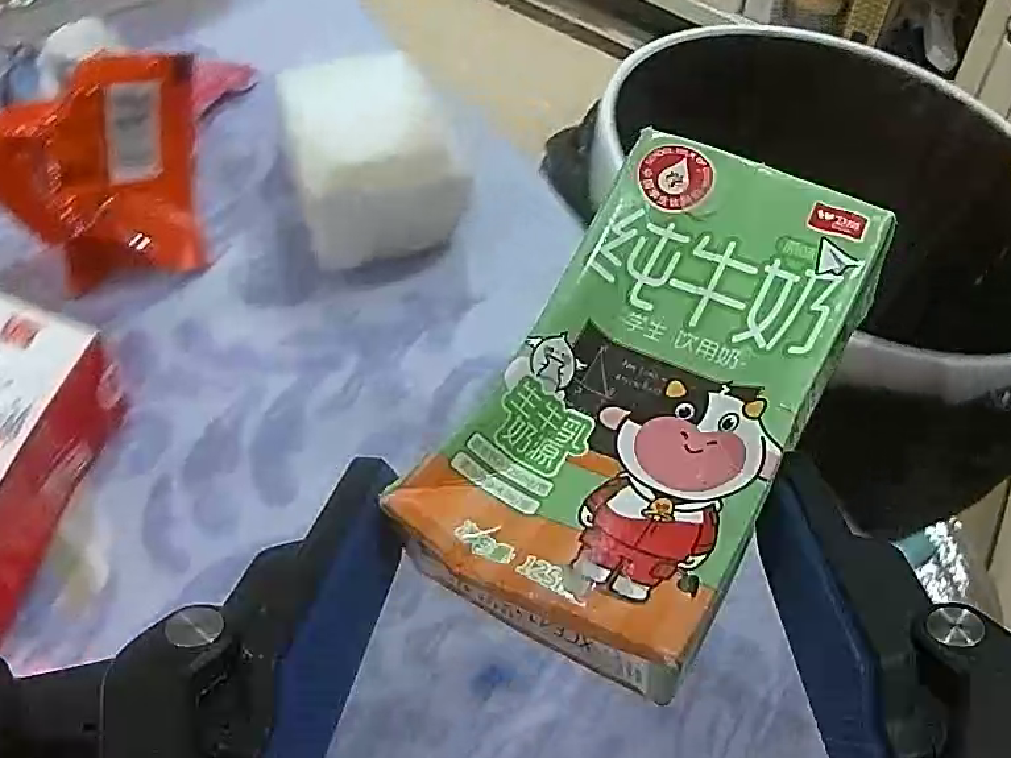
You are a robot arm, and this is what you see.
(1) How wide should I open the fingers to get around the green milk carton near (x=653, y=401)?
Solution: roughly 4.1 centimeters
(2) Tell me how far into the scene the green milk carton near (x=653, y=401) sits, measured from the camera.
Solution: The camera is 11.2 centimeters from the green milk carton near (x=653, y=401).
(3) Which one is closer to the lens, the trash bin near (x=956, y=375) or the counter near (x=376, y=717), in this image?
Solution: Closer: the counter
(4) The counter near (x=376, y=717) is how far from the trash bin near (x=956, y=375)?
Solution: Straight line: 17.6 centimeters.
